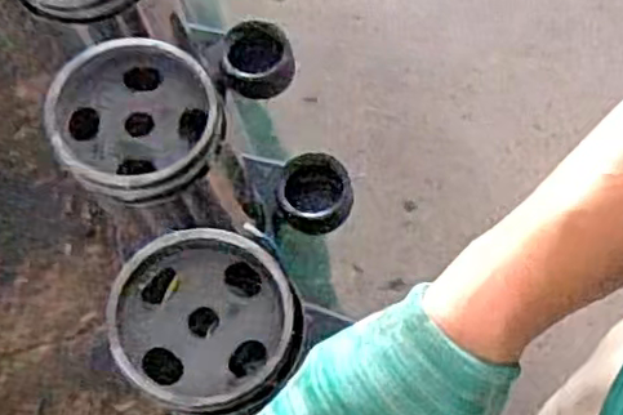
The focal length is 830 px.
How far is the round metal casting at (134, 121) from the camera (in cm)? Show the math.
Endpoints: (43, 121), (225, 121)
Physical size ≈ 10.0 cm
Size in pixels = 225 - 43 = 182 px
Distance = focal length * physical size / size in pixels = 830 * 10.0 / 182 = 45.6 cm
